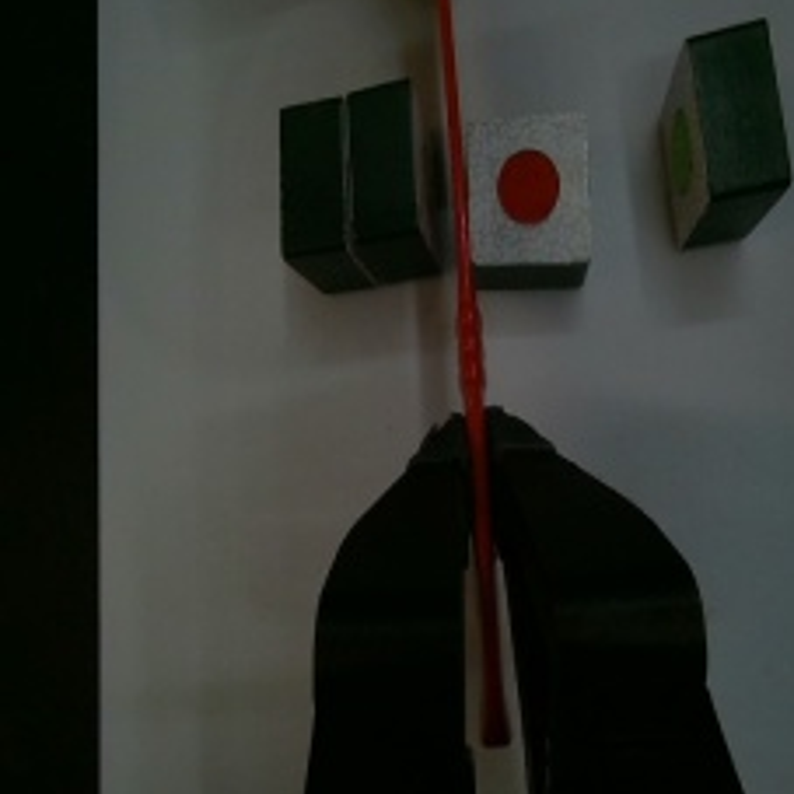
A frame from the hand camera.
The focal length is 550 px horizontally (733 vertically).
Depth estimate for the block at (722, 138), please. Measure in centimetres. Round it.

14 centimetres

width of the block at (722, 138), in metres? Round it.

0.04 metres

